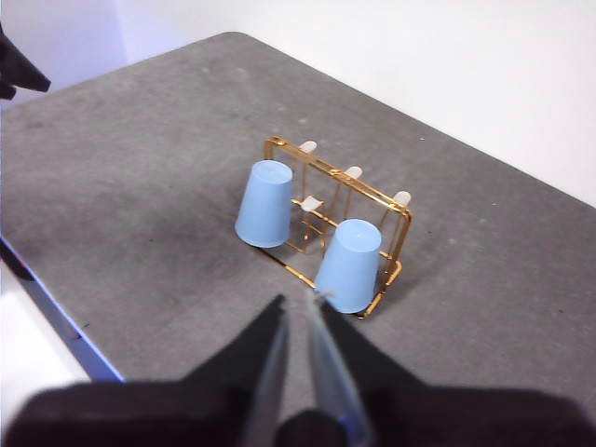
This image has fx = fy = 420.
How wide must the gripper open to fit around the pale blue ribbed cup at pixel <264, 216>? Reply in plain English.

0.064 metres or so.

